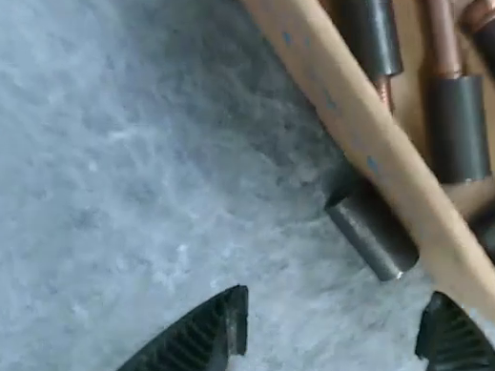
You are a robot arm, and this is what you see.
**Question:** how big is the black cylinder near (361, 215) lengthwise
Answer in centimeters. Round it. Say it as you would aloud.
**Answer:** three centimetres

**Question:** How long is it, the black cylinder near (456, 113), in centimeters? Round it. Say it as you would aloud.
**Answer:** three centimetres

